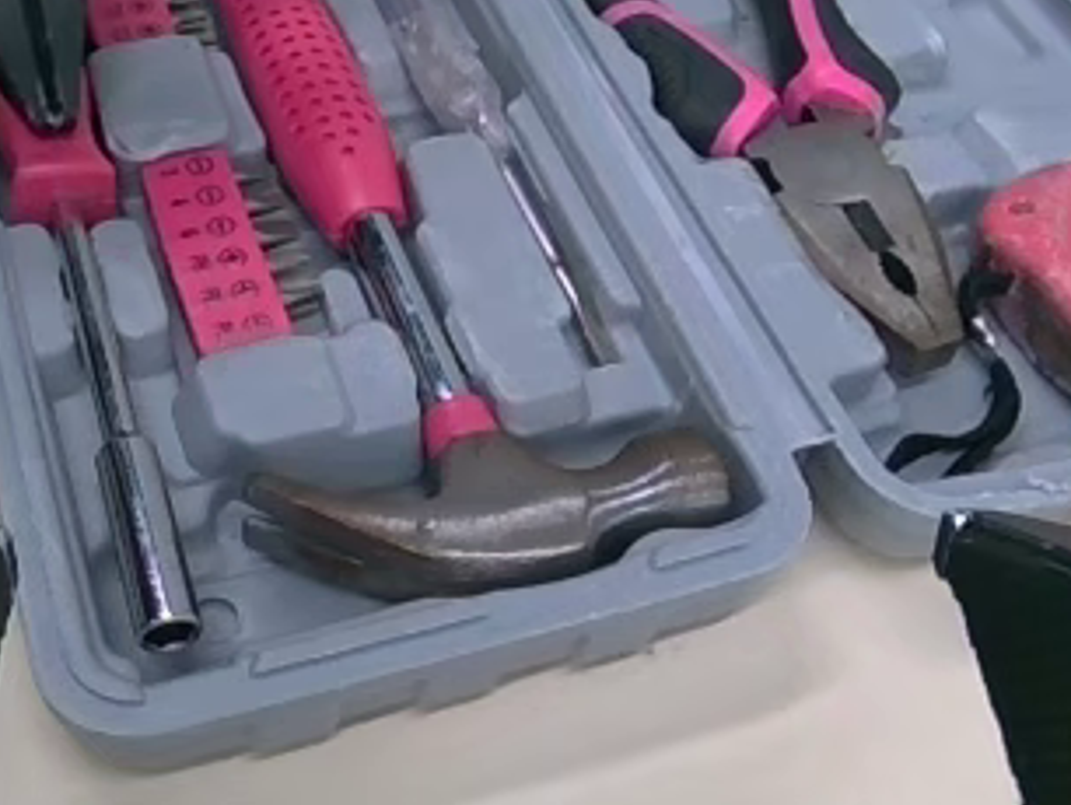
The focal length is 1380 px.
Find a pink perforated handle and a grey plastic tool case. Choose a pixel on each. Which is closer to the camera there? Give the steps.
Pink perforated handle: at (334, 159), depth ≈ 25.3 cm
Grey plastic tool case: at (1044, 47), depth ≈ 28.9 cm
Depths: 25.3 < 28.9
Answer: pink perforated handle
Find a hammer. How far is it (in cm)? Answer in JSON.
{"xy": [498, 516], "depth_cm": 21.1}
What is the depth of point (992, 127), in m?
0.268
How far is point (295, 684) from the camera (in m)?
0.194
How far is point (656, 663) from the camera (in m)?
0.219
